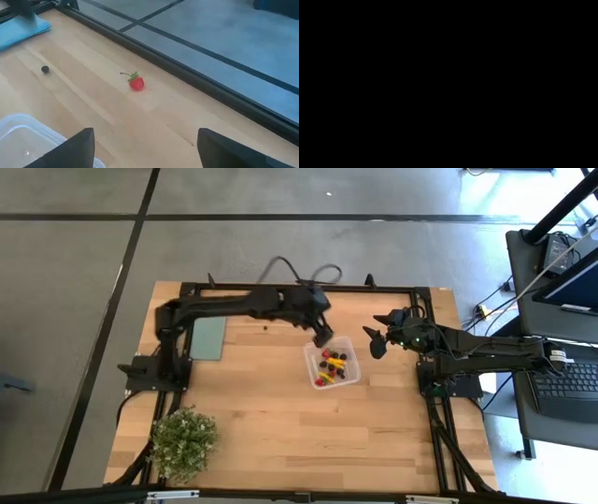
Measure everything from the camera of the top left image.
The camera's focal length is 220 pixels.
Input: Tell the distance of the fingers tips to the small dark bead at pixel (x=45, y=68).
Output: about 41.3 cm
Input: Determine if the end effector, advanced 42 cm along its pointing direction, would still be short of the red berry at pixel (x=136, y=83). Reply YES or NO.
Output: NO
